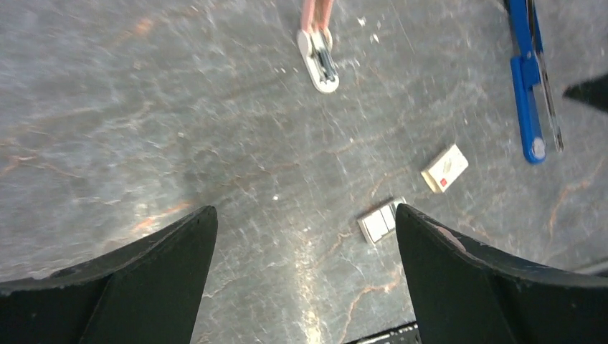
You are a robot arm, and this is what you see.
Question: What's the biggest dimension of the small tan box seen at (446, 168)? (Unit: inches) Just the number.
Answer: 2.2

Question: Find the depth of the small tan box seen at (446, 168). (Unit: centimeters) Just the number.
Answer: 36.1

